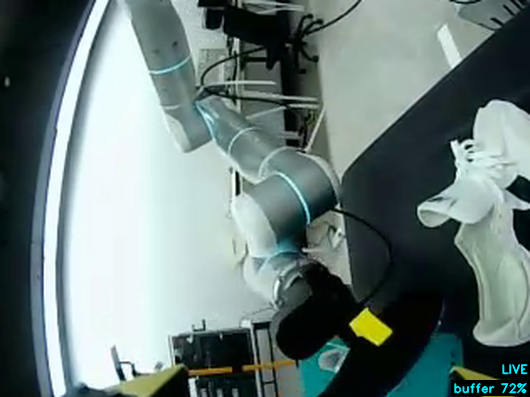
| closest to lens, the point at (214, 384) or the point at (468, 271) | the point at (468, 271) |
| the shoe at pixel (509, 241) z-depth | 28 centimeters |
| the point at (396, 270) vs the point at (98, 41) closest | the point at (396, 270) |
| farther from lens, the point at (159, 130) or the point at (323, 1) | the point at (159, 130) |
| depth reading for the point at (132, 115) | 354 centimeters |
